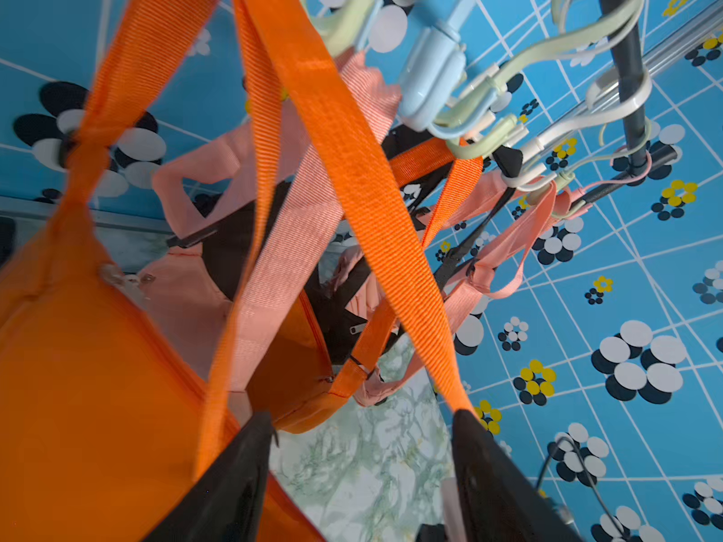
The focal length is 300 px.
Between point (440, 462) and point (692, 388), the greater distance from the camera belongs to point (440, 462).
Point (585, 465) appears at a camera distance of 66.2 cm.
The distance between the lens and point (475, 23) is 41.9 cm.
